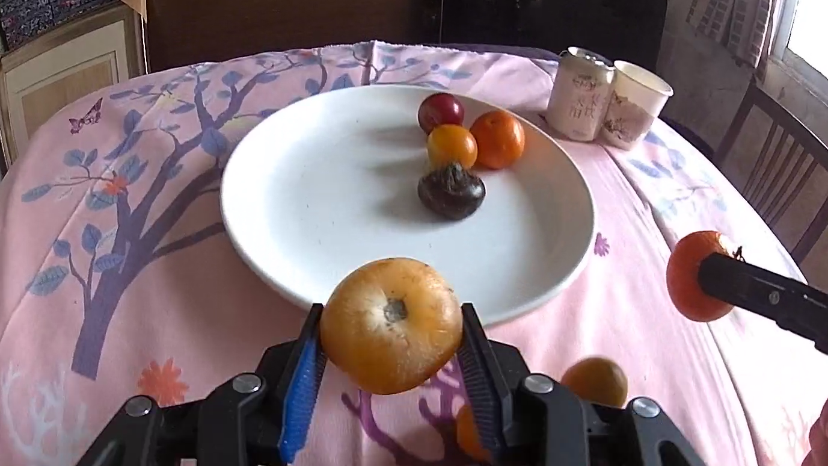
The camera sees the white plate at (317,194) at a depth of 26 centimeters.
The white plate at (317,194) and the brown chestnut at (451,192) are 9 centimeters apart.
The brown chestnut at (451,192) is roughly 4 centimeters across.
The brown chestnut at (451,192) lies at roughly 24 centimeters from the camera.
